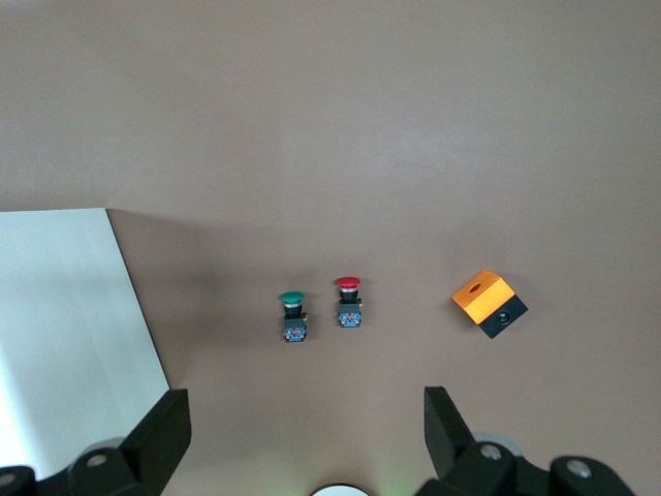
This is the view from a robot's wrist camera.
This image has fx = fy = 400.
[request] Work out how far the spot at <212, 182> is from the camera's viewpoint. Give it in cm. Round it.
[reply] Roughly 65cm from the viewpoint.
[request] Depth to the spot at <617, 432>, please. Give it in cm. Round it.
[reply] Looks like 69cm.
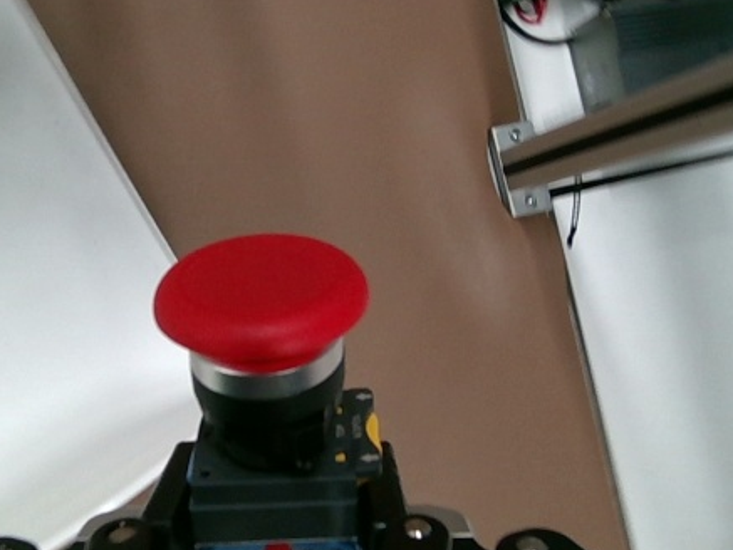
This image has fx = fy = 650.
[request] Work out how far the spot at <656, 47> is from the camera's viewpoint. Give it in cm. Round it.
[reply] Roughly 57cm from the viewpoint.
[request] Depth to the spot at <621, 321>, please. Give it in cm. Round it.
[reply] Looks like 60cm.
